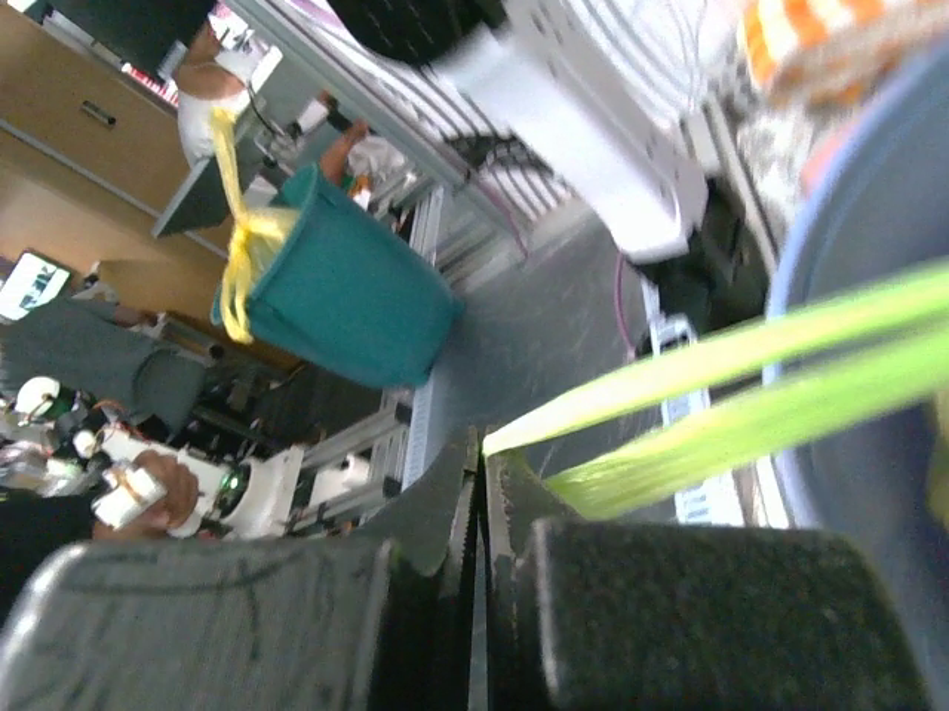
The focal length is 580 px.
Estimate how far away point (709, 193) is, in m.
0.40
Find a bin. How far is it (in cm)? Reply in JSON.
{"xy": [347, 299], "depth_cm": 73.6}
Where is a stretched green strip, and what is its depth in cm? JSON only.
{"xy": [816, 403], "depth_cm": 12.5}
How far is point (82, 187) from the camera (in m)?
2.83
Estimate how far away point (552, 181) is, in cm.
79.0
